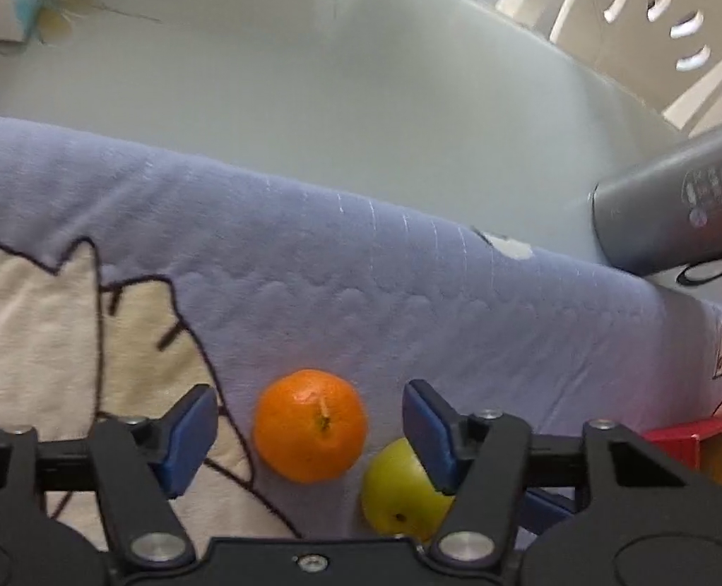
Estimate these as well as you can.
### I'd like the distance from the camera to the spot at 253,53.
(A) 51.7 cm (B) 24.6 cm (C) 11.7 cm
(B) 24.6 cm

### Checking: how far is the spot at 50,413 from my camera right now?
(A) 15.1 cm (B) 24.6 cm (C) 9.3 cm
(A) 15.1 cm

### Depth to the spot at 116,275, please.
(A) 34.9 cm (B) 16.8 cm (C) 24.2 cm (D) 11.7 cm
(B) 16.8 cm

